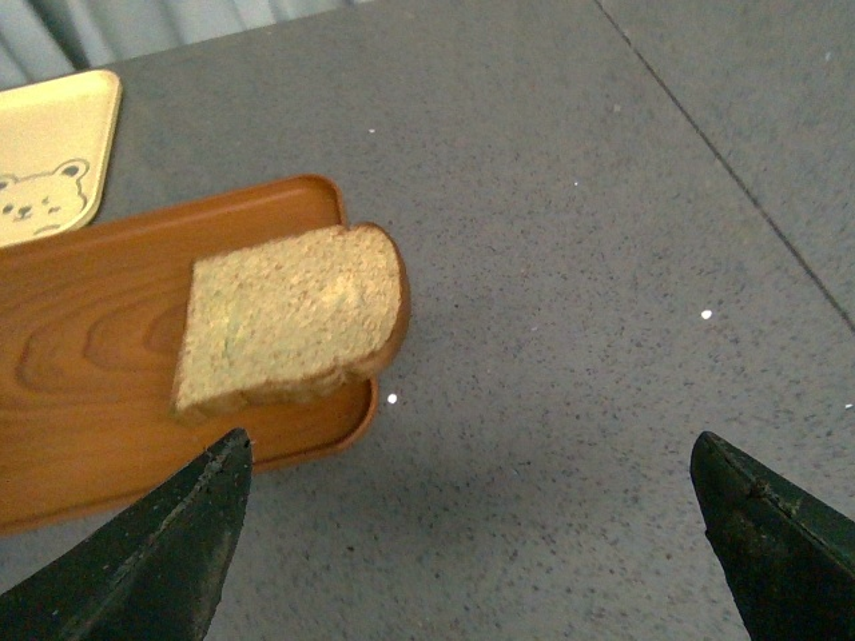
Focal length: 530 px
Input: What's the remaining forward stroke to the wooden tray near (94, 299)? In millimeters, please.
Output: 257 millimeters
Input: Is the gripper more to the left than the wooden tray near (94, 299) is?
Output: nope
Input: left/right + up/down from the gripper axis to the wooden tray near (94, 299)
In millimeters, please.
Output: left 246 millimeters, then down 101 millimeters
